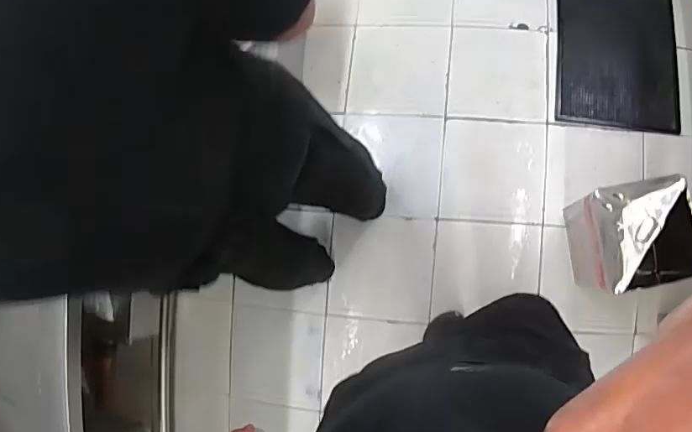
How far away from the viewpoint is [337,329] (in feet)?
4.76

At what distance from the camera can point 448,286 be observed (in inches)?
53.64

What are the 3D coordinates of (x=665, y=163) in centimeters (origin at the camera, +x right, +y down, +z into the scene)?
(91.0, -15.3, 127.4)

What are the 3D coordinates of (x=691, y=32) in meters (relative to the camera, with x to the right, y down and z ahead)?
(1.052, -0.580, 1.264)

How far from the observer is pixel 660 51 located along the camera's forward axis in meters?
1.29

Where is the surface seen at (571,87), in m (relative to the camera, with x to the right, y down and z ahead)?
(0.644, -0.378, 1.360)

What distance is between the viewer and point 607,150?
4.300 ft

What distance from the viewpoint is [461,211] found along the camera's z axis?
4.605 feet

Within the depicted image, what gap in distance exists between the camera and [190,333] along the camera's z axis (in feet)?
5.00

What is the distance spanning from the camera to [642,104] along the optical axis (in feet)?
4.29

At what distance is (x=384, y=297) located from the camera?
1419mm

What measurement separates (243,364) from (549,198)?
3.318 feet

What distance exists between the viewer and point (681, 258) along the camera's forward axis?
95.5 centimetres
